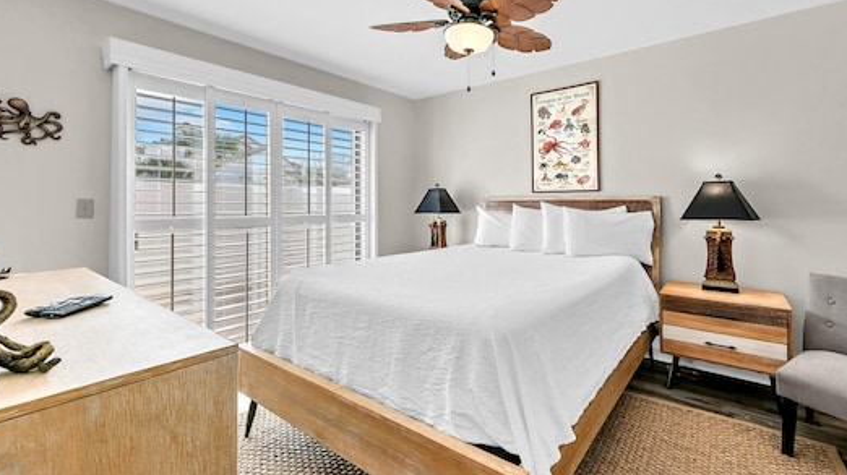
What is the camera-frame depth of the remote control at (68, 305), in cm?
106.0
